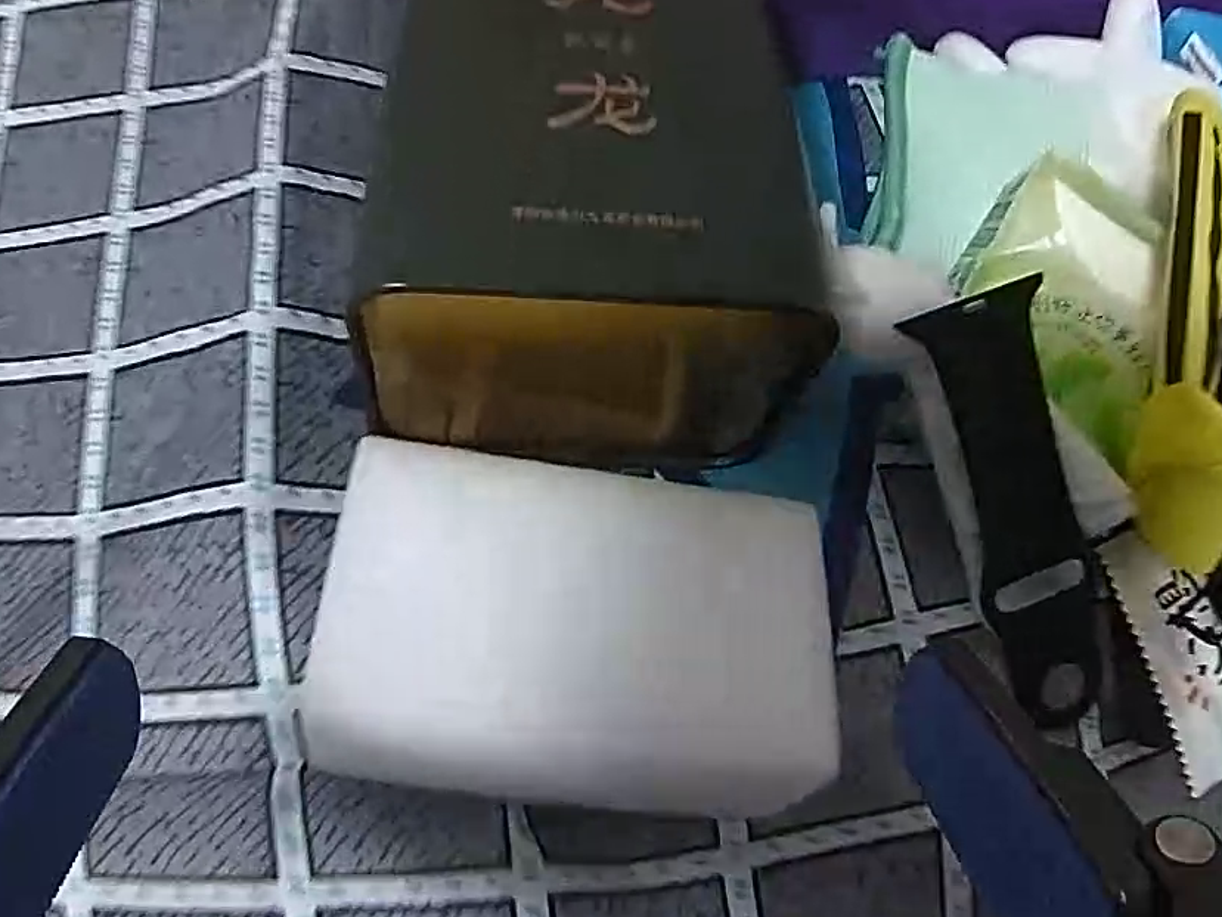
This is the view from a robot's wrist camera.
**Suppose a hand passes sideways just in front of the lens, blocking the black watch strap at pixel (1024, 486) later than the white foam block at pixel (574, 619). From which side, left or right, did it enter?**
left

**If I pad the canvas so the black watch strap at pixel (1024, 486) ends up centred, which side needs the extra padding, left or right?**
right

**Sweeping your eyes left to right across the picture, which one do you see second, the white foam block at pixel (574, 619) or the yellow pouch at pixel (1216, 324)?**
the yellow pouch

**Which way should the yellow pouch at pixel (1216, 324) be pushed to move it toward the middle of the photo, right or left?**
left

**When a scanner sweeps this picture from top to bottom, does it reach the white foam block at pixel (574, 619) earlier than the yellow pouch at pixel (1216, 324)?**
no

